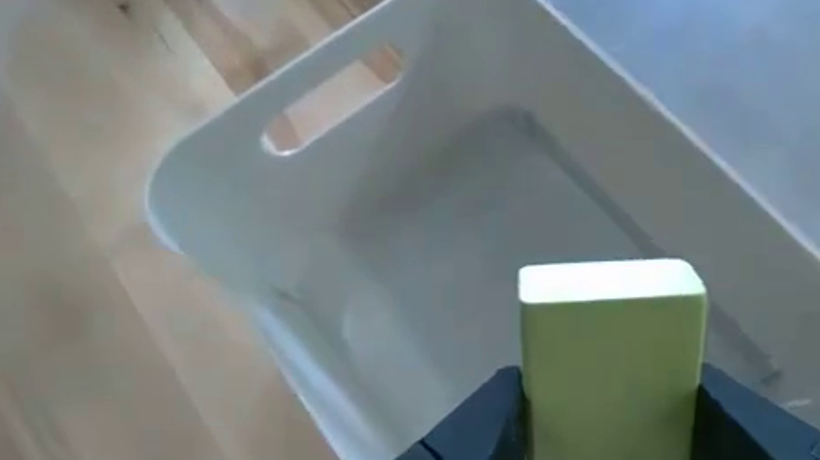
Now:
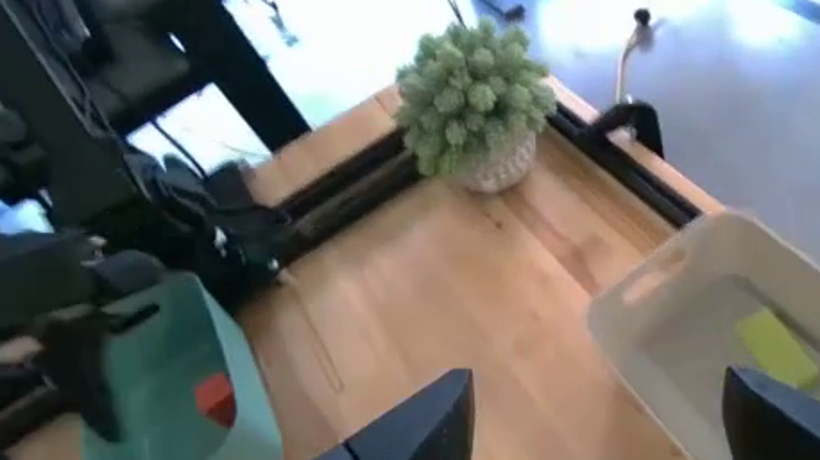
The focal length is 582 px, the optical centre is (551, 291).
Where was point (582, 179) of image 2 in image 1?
out of view
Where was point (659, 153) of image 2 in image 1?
out of view
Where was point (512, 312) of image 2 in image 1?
[129, 169]
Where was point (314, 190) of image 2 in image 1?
out of view
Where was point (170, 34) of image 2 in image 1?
out of view
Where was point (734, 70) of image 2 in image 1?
out of view
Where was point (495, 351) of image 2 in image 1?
[86, 243]
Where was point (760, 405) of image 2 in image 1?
on the gripper
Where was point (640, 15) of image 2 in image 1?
out of view
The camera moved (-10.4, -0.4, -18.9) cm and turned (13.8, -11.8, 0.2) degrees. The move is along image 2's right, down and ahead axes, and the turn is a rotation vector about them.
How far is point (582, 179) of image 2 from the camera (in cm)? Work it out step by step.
In image 1: out of view, so can't triangulate
Depth ≈ 56.1 cm
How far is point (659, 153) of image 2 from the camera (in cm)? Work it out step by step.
In image 1: out of view, so can't triangulate
Depth ≈ 59.0 cm
